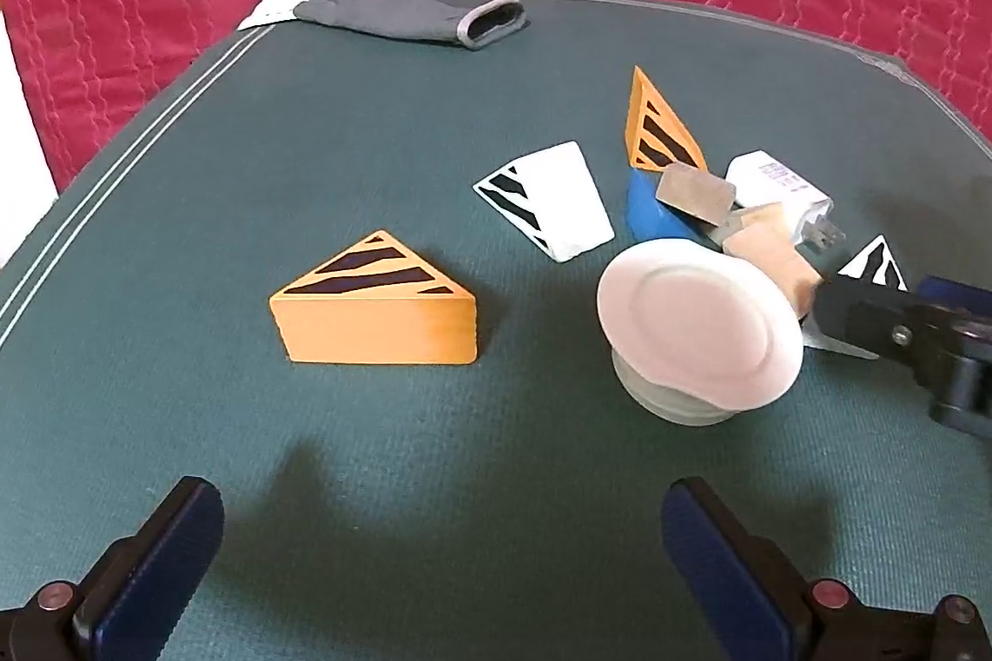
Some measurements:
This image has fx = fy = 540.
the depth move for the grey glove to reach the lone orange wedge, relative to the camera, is closer
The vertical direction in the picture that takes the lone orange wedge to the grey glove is up.
